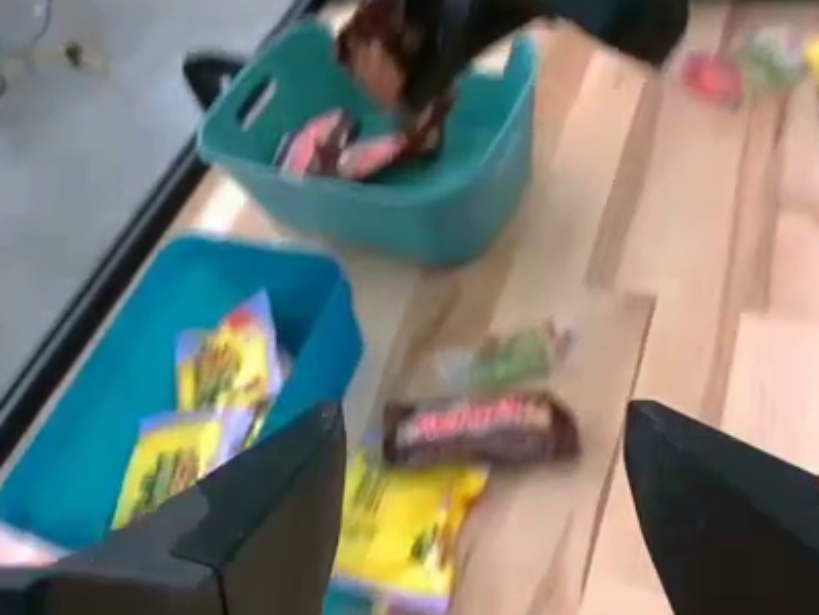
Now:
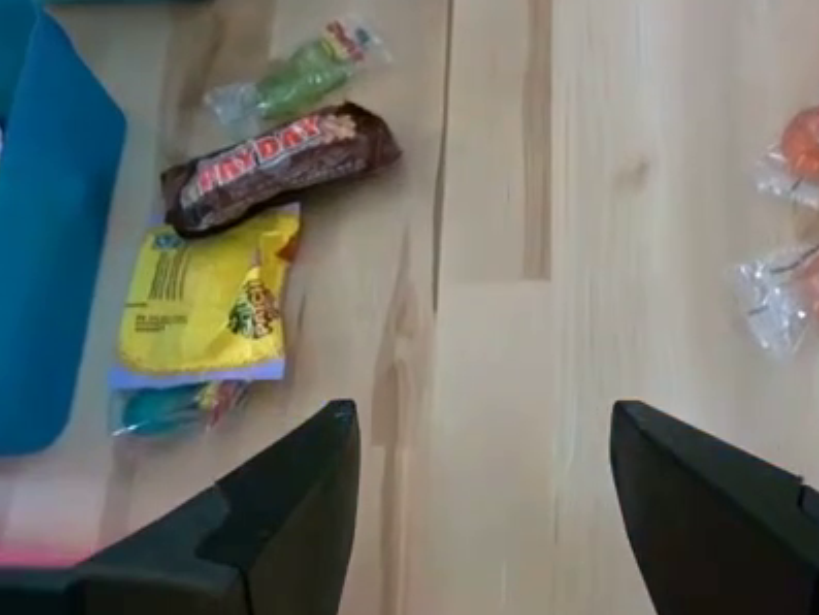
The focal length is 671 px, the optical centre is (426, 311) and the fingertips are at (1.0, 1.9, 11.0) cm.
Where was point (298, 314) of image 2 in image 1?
[465, 557]
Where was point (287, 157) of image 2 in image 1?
[490, 430]
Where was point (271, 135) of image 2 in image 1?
[482, 406]
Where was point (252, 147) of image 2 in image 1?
[465, 412]
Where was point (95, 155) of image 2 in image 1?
[339, 375]
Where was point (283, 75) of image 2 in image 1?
[499, 354]
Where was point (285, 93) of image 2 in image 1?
[497, 369]
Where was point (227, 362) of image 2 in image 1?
[401, 582]
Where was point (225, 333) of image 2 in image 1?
[407, 557]
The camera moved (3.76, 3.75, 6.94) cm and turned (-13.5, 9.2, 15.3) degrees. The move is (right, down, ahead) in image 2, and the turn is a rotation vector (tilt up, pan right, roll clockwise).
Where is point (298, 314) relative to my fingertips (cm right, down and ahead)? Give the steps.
In image 1: (465, 557)
Lens distortion: small
Corrected for the turn = (465, 557) rotated by (13.5, -9.2, -15.3) degrees = (398, 386)
Shift in x = 398 − 298 = 100 px
Pixels from centre = 398 − 426 = -28 px
Depth = (focal length × move right − pixels from centre × move ahead) / shift = (671 × 3.76 − (-28) × 6.94) / 100 = (2522.96 − (-194.32)) / 100 = 2717.28 / 100 = 27.2 cm
Right of the camera = (x − centre x) × depth / focal length = (298 − 426) × 27.2 / 671 = -5.2 cm
Down from the camera = (y − centre y) × depth / focal length = (314 − 311) × 27.2 / 671 = 0.1 cm
Offset = (right, down, depth) − fingertips = (-5.2, 0.1, 27.2) − (1.0, 1.9, 11.0) = (-6.2, -1.8, 16.2) cm
Between the fingers? no
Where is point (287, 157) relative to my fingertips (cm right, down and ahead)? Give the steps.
In image 1: (490, 430)
Lens distortion: small
Corrected for the turn = (490, 430) rotated by (13.5, -9.2, -15.3) degrees = (390, 266)
Shift in y = 266 − 157 = 109 px
Pixels from centre = 266 − 311 = -45 px
Depth = (focal length × move down − pixels from centre × move ahead) / shift = (671 × 3.75 − (-45) × 6.94) / 109 = (2516.25 − (-312.3)) / 109 = 2828.55 / 109 = 26.0 cm
Right of the camera = (x − centre x) × depth / focal length = (287 − 426) × 26.0 / 671 = -5.4 cm
Down from the camera = (y − centre y) × depth / focal length = (157 − 311) × 26.0 / 671 = -6.0 cm
Offset = (right, down, depth) − fingertips = (-5.4, -6.0, 26.0) − (1.0, 1.9, 11.0) = (-6.4, -7.9, 15.0) cm
Between the fingers? no
